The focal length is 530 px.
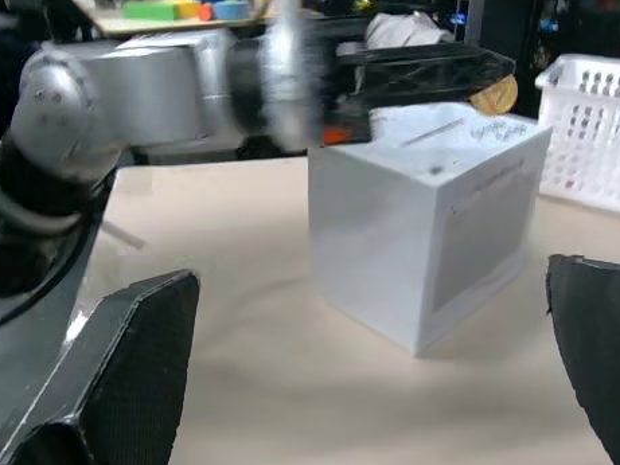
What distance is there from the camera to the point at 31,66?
0.917 ft

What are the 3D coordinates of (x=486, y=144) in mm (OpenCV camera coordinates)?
(127, -64, 381)

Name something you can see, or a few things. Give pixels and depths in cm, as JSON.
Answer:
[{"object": "white box", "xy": [433, 229], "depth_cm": 33.1}, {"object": "gold coin", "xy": [495, 96], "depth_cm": 28.2}]

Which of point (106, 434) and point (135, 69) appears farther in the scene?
point (135, 69)

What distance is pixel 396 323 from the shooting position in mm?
383

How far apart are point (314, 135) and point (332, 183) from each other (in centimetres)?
12.9

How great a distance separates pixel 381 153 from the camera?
367 millimetres

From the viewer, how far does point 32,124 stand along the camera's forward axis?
279 millimetres

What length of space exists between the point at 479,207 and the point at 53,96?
0.27 metres

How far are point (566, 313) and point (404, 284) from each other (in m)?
0.27

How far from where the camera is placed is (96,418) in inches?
2.44

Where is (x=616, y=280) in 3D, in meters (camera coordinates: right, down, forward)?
(0.047, 0.007, 0.079)

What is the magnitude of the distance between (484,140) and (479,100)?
0.11m

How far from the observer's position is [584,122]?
1.769 ft

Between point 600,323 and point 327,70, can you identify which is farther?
point 327,70

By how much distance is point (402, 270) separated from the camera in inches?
14.23

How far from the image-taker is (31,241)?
0.33 meters

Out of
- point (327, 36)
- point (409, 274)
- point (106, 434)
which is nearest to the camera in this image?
point (106, 434)
